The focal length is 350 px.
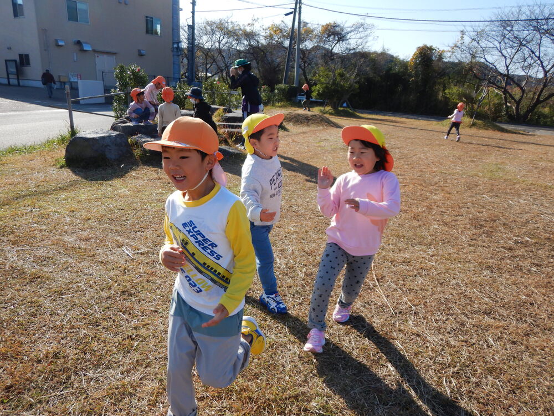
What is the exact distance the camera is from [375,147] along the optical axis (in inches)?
90.0

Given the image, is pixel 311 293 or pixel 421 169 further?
pixel 421 169

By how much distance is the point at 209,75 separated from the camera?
38750 mm

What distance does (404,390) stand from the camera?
223cm

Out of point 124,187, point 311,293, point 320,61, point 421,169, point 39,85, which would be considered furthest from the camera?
point 320,61

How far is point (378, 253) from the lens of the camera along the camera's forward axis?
4023 mm

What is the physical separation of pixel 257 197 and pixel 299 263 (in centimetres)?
142

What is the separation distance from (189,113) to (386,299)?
8318mm

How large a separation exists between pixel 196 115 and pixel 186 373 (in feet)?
18.5

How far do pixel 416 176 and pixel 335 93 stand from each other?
51.5 ft

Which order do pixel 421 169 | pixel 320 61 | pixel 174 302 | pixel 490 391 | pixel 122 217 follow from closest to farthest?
pixel 174 302 → pixel 490 391 → pixel 122 217 → pixel 421 169 → pixel 320 61

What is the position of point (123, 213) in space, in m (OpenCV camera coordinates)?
(-2.00, 0.07, 4.60)

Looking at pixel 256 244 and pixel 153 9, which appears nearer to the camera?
pixel 256 244

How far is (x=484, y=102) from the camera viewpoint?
22797 millimetres

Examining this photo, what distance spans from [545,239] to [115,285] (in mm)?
5218

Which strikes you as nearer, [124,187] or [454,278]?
[454,278]

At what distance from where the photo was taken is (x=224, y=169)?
281 inches

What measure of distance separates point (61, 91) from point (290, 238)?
25.3m

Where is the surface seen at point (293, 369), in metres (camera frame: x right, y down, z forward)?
(0.11, 1.07, 2.33)

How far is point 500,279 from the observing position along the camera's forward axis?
11.9ft

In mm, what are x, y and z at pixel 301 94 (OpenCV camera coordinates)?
(1843, -8705, 26984)

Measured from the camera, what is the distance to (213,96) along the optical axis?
1574 cm

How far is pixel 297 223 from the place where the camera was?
4.77 metres
